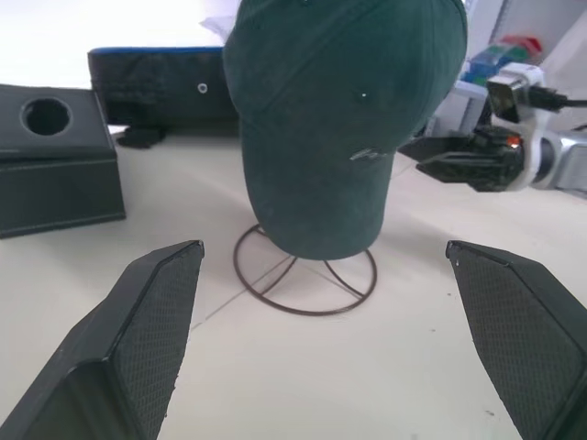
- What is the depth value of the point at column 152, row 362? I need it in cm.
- 6.9 cm
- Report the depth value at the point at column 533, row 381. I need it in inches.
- 2.7 in
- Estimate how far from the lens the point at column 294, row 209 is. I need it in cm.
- 27.2 cm
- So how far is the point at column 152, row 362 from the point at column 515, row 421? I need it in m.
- 0.073 m
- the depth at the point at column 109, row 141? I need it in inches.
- 14.7 in
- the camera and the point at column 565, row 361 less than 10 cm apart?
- yes
